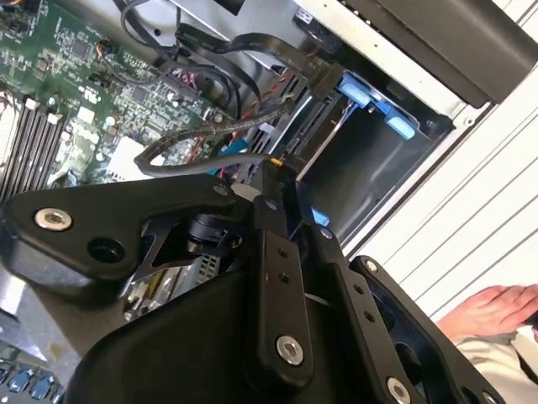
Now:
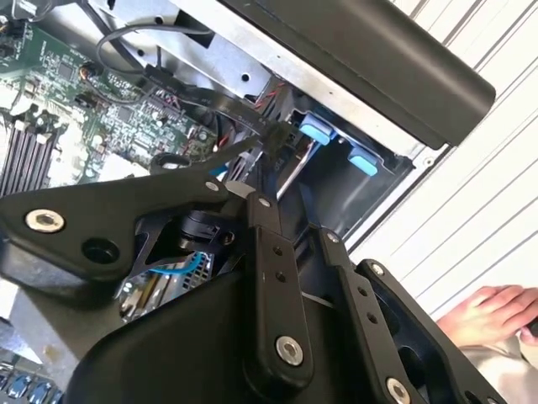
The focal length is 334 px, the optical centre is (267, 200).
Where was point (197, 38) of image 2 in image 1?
[226, 4]
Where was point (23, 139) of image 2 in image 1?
[32, 120]
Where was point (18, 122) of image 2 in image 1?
[29, 100]
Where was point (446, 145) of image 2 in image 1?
[488, 103]
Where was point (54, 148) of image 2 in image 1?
[64, 130]
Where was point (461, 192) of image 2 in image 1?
[476, 179]
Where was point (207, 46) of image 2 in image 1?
[236, 13]
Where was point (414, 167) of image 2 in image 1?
[454, 128]
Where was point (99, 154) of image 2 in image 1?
[111, 137]
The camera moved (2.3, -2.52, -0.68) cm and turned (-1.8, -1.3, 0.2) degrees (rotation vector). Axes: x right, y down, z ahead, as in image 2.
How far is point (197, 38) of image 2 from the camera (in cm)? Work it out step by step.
Match in image 1: (226, 4)
Lens distortion: small
Corrected for the turn = (226, 4) rotated by (1.8, 1.3, -0.2) degrees = (232, -10)
Disparity in y = -10 − 38 = -48 px
Pixels from centre = -10 − 200 = -210 px
Depth = (focal length × move down − pixels from centre × move ahead) ÷ disparity = (334 × (-2.52) − (-210) × (-0.68)) ÷ (-48) = (-841.68 − 142.8) ÷ (-48) = -984.48 ÷ (-48) = 20.5 cm
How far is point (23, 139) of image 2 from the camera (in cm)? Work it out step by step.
Match in image 1: (32, 120)
Lens distortion: small
Corrected for the turn = (32, 120) rotated by (1.8, 1.3, -0.2) degrees = (41, 111)
Disparity in y = 111 − 139 = -28 px
Pixels from centre = 111 − 200 = -89 px
Depth = (focal length × move down − pixels from centre × move ahead) ÷ disparity = (334 × (-2.52) − (-89) × (-0.68)) ÷ (-28) = (-841.68 − 60.52) ÷ (-28) = -902.2 ÷ (-28) = 32.2 cm
